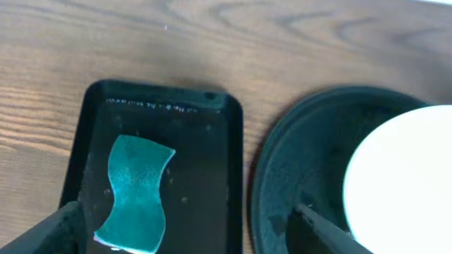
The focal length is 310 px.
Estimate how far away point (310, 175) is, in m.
0.381
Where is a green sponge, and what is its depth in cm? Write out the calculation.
Position in the image: (134, 190)
Edges: (125, 251), (147, 139)
Span in the image = sqrt((147 - 125)^2 + (251 - 139)^2) = 114 px
Physical span ≈ 11.5 cm
Depth = focal length * physical span / span in the image = 310 * 11.5 / 114 = 31.3 cm
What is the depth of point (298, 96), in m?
0.432
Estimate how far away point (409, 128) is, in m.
0.326
